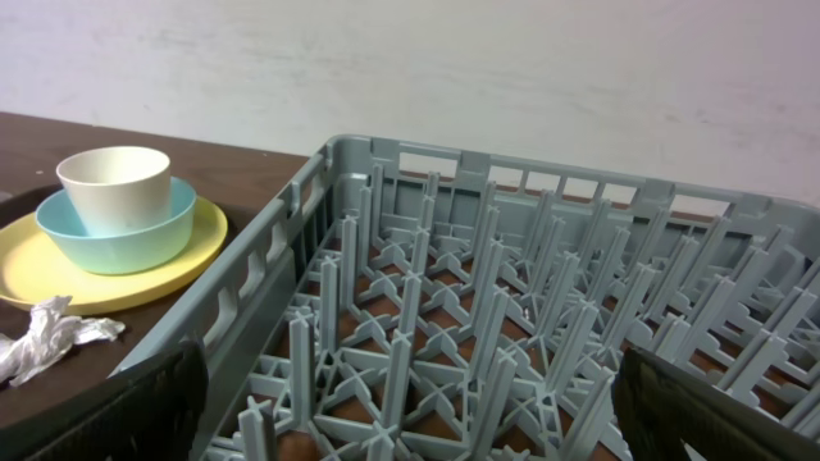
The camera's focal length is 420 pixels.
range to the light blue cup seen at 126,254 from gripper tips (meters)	0.33
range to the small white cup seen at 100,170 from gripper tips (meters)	0.37
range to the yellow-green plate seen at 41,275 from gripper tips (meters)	0.39
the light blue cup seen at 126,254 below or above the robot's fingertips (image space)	above
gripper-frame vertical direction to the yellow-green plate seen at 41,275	down
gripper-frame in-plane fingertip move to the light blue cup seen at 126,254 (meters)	left: 0.23 / down: 0.09
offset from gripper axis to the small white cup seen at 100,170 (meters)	left: 0.26 / down: 0.03
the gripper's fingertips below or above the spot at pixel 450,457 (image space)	above
